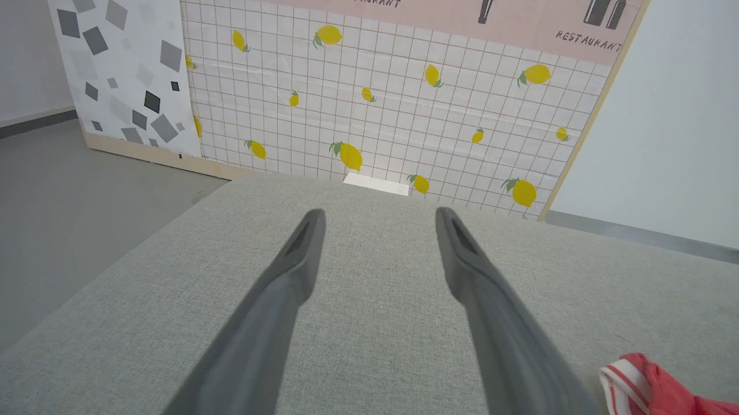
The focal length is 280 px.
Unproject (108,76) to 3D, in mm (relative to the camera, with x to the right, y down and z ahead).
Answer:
(-959, -444, 994)

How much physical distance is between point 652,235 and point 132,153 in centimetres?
221.2

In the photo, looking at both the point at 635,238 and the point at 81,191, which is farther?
the point at 635,238

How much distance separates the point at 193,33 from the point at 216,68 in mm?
118

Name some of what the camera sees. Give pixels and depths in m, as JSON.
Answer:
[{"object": "garment", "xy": [640, 384], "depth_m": 0.187}, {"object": "lemon-patterned wall panel", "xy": [369, 87], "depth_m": 0.858}]

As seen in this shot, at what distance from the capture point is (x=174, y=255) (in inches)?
11.48

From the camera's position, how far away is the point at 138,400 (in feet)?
0.57

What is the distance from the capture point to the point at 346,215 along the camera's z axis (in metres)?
0.38

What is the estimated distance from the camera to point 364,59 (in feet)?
2.70

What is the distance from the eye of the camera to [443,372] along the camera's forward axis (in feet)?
0.69

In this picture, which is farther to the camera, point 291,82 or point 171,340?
point 291,82

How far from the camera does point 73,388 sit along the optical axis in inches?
6.87

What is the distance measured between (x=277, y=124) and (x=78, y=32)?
78.9 cm

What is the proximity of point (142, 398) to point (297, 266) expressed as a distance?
0.642 ft

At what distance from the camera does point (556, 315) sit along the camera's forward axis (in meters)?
0.27

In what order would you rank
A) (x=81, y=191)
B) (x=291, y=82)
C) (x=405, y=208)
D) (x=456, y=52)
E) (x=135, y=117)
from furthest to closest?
(x=135, y=117), (x=81, y=191), (x=291, y=82), (x=456, y=52), (x=405, y=208)

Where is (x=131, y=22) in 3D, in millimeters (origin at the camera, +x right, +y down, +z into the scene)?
(-773, -569, 878)

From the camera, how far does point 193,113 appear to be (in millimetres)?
1003
